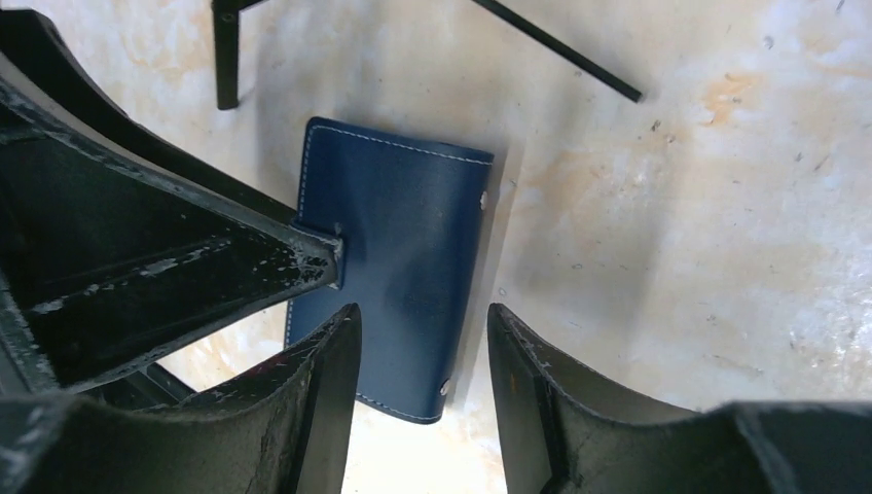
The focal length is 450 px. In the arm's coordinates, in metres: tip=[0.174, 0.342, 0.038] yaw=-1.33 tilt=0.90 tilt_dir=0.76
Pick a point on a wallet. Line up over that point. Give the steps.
Wallet: at (392, 187)
Going straight down, the gripper lands at: (438, 306)
Offset right in the picture ≈ -0.014 m
Offset up in the picture ≈ 0.042 m
Picture right, in the arm's axes = (cos(yaw), sin(yaw)) = (cos(-1.33), sin(-1.33)) = (0.238, -0.971)
Picture up, in the arm's axes = (-sin(yaw), cos(yaw)) = (0.971, 0.238)
Move = offset right × picture right + offset up × picture up = -0.014 × (0.238, -0.971) + 0.042 × (0.971, 0.238) = (0.037, 0.024) m
Goal = tip + move = (0.174, 0.342) + (0.037, 0.024) = (0.211, 0.366) m
Distance to move = √(0.037² + 0.024²) = 0.044 m
Lined up before moving (within 0.02 m)? 0.044 ≥ 0.02, so no
